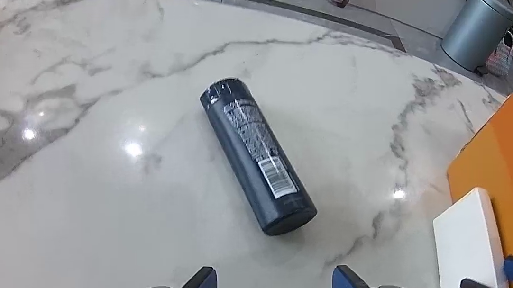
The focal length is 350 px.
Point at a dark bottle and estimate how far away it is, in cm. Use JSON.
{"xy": [281, 203], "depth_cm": 22.7}
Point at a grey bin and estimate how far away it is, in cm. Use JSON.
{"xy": [484, 20], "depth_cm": 124.8}
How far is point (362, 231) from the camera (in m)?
0.267
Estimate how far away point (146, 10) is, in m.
0.368
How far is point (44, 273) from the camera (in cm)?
18.6
